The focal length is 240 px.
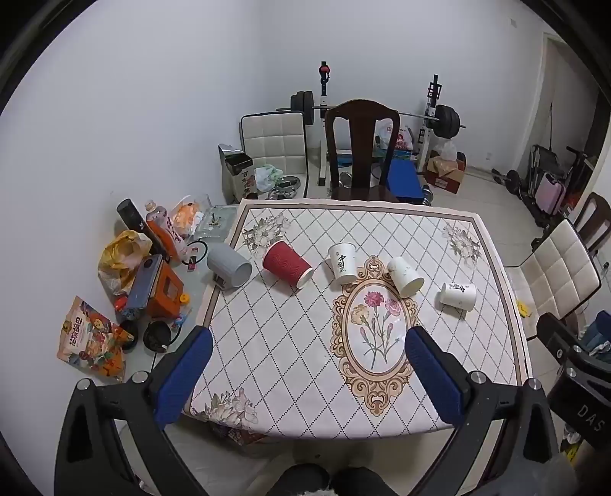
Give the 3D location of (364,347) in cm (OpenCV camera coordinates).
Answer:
(12.8, 19.9, 48.9)

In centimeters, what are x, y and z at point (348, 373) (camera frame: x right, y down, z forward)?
(8.8, 24.7, 45.5)

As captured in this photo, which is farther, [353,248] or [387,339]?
[353,248]

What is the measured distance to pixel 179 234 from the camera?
700mm

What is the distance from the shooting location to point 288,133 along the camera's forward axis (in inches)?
50.67

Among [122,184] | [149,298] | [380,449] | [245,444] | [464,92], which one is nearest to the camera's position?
[149,298]

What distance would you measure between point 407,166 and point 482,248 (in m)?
1.416

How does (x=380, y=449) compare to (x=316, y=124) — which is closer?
(x=380, y=449)

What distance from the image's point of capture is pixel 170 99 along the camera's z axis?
610 millimetres

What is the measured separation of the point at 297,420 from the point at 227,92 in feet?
4.796

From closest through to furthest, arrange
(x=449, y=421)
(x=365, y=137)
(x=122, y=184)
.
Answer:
(x=449, y=421) → (x=122, y=184) → (x=365, y=137)

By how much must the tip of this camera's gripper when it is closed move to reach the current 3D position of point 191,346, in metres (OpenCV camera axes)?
(-0.054, 0.007, -0.035)

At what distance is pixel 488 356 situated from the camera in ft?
1.398

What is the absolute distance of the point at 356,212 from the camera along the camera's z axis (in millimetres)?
757

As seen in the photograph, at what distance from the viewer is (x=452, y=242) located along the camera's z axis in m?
0.657

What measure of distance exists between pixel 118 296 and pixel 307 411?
0.587 m

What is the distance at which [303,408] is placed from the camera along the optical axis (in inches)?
16.24

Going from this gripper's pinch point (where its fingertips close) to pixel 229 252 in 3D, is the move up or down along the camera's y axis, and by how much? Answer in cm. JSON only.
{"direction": "up", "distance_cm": 4.9}

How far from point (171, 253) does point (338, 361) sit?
563 millimetres

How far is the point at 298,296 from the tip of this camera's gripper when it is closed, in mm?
454

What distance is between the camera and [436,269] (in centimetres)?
60.0

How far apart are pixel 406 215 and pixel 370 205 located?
0.128m

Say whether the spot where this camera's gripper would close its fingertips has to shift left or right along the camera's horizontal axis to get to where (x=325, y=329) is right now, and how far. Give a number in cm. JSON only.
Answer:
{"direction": "right", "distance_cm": 4.3}

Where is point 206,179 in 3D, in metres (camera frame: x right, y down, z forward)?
(-0.478, -0.379, 1.002)

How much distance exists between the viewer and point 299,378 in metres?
0.455

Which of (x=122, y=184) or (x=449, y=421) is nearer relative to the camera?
(x=449, y=421)

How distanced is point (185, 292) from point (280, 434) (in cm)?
45.7
